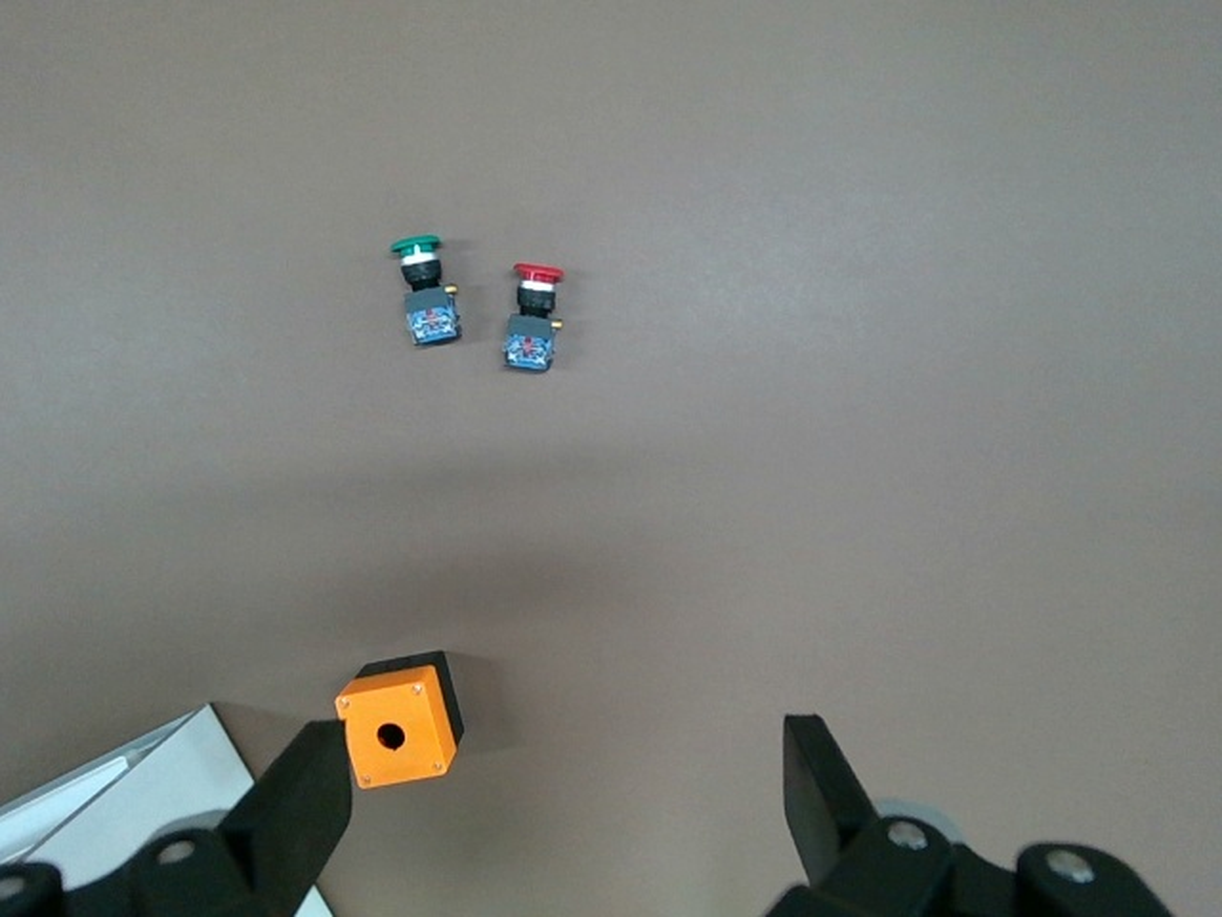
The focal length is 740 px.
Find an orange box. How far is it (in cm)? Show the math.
Pixel: (401, 715)
Endpoints: (388, 662), (412, 780)
Size in the image = √((412 - 388)² + (780 - 662)²) = 120 px
Physical size ≈ 9.5 cm
Depth = focal length × physical size / size in the image = 740 × 9.5 / 120 = 58.6 cm
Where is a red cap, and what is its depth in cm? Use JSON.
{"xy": [531, 272], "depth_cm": 54.7}
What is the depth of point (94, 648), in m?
0.63
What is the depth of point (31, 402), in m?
0.60
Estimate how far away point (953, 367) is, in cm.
57.5
